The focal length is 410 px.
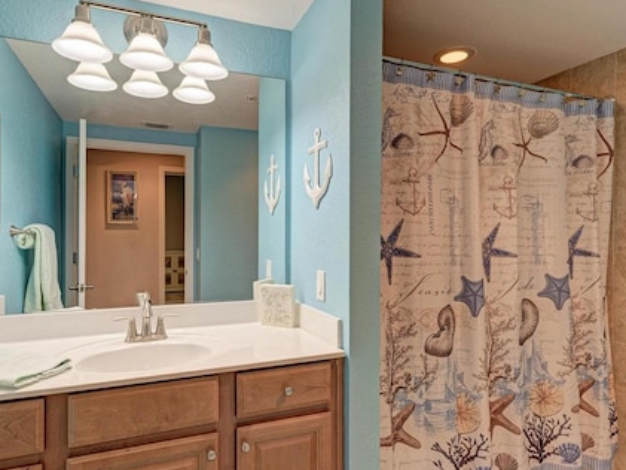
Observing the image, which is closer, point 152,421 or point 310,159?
point 152,421

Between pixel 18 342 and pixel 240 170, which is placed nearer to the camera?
pixel 18 342

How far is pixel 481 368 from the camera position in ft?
5.85

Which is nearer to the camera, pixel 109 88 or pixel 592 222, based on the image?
pixel 109 88

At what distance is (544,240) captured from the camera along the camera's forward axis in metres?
2.02

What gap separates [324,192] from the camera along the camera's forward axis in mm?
1600

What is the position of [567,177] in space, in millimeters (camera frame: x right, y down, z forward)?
(1273, -288, 2102)

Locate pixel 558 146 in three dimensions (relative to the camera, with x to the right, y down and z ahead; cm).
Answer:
(120, -43, 204)

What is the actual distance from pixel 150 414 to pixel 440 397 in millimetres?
1173

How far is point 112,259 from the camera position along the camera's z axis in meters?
1.73

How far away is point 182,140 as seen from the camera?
185cm

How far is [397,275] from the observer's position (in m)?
1.70

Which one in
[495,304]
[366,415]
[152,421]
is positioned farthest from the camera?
[495,304]

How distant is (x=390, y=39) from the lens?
6.91 ft

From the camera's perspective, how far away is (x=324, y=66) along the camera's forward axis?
1.62 meters

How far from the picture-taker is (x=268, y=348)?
1483 mm

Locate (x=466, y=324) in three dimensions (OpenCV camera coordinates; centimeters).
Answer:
(66, 39, 180)

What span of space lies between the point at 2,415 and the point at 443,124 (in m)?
1.82

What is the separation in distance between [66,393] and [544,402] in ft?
6.71

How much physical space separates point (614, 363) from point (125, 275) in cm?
255

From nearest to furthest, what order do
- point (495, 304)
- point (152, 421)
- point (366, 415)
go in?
point (152, 421)
point (366, 415)
point (495, 304)

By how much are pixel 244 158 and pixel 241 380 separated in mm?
1081
